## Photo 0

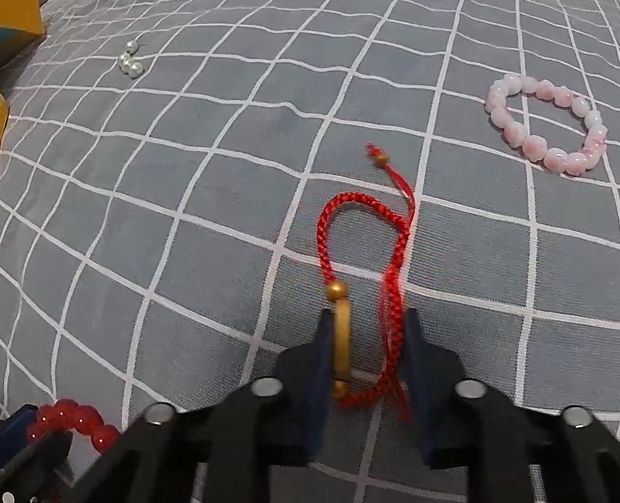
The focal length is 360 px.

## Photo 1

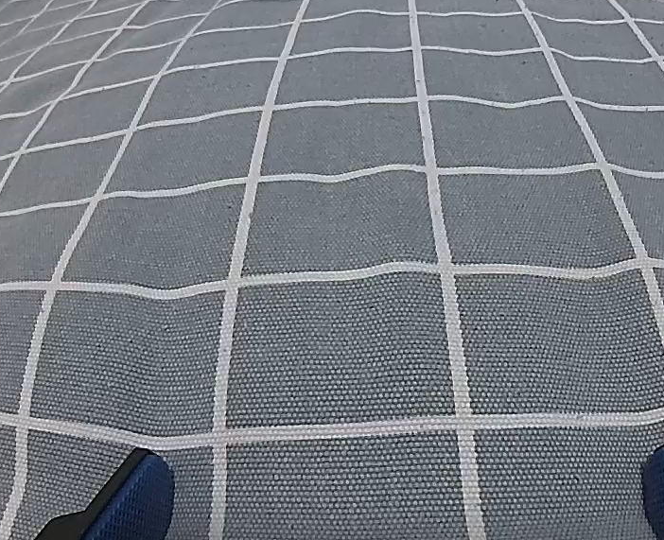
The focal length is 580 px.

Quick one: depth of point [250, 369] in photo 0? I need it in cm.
roughly 12 cm

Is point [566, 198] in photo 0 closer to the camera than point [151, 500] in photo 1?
no

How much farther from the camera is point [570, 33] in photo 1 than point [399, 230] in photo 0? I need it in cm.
8 cm

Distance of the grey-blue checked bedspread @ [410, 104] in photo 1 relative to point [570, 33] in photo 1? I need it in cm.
roughly 9 cm

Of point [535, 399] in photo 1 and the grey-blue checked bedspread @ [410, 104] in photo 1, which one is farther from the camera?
the grey-blue checked bedspread @ [410, 104] in photo 1

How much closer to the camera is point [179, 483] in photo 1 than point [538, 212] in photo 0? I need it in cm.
2 cm

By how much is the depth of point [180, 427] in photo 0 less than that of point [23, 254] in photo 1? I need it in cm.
8 cm

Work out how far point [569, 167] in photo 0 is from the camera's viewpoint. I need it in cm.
roughly 13 cm

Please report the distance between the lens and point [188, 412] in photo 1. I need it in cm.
roughly 12 cm

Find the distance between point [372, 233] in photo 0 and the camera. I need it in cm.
roughly 13 cm

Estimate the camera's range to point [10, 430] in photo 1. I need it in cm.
roughly 12 cm

